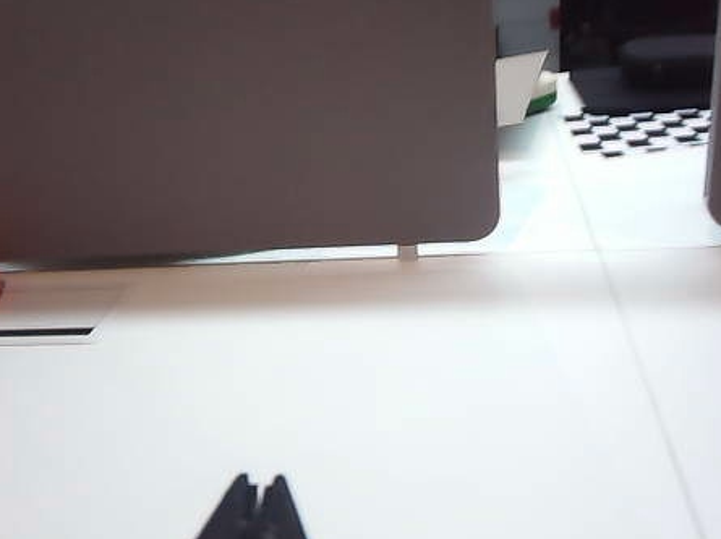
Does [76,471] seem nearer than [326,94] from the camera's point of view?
Yes

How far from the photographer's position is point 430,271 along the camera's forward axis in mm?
790

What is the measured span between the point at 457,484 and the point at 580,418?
11.5 centimetres

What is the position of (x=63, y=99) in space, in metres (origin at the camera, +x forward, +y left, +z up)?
(0.745, 0.307, 0.176)

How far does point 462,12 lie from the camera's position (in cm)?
65.6

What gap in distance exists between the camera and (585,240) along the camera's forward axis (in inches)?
31.94

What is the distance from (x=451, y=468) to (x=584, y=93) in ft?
2.951

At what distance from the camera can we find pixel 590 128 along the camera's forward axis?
1.119m

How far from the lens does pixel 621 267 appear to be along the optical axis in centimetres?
75.6

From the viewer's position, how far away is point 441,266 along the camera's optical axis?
2.608 feet

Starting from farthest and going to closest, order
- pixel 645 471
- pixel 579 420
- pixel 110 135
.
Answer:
1. pixel 110 135
2. pixel 579 420
3. pixel 645 471

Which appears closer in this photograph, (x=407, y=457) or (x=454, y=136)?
(x=407, y=457)

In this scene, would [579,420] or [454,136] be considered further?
[454,136]

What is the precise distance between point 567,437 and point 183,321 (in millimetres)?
393

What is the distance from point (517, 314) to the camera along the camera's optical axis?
0.701 m

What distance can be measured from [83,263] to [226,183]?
24.4 cm

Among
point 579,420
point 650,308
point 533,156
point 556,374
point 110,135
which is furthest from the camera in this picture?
point 533,156

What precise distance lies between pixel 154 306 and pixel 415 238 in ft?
0.949

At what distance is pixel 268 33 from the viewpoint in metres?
0.684

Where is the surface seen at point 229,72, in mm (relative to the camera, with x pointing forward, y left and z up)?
(709, 129, 194)

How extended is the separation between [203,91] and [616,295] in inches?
17.61

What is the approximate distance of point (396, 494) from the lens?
52.3 centimetres

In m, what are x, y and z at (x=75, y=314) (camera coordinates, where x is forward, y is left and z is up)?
(0.791, 0.308, -0.049)
